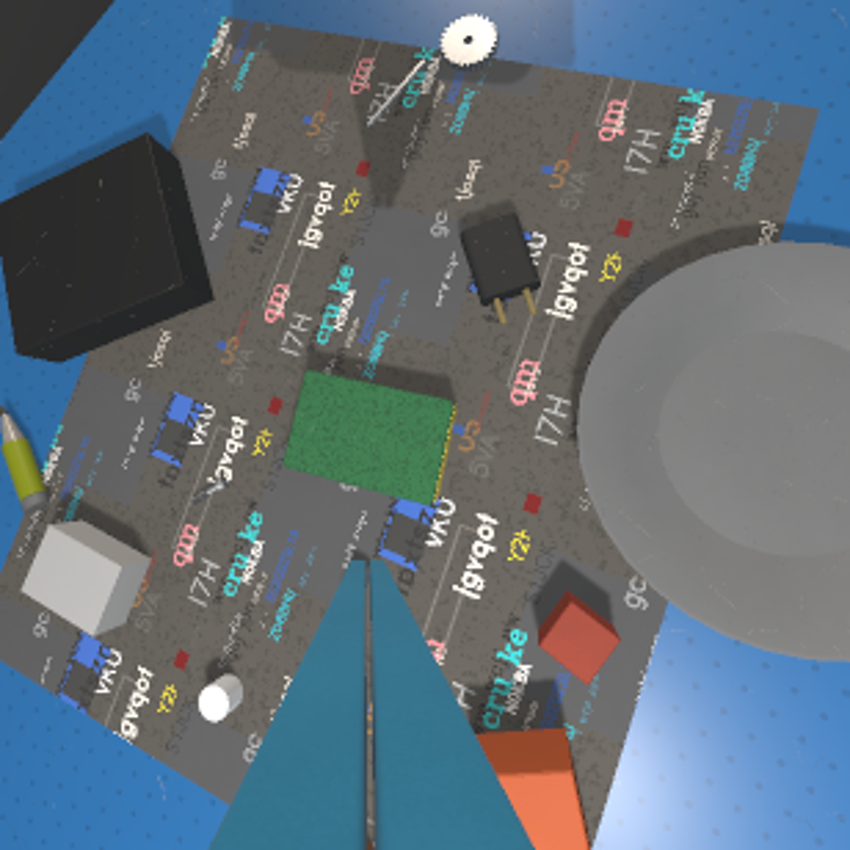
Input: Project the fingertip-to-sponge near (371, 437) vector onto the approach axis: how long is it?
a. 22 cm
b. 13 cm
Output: a
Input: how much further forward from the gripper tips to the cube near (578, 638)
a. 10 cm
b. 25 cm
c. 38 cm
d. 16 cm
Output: d
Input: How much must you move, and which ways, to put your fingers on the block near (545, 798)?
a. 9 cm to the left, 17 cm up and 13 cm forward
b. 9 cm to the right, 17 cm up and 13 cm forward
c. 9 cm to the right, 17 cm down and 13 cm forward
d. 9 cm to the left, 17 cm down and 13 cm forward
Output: c
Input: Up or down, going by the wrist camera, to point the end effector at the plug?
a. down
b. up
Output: b
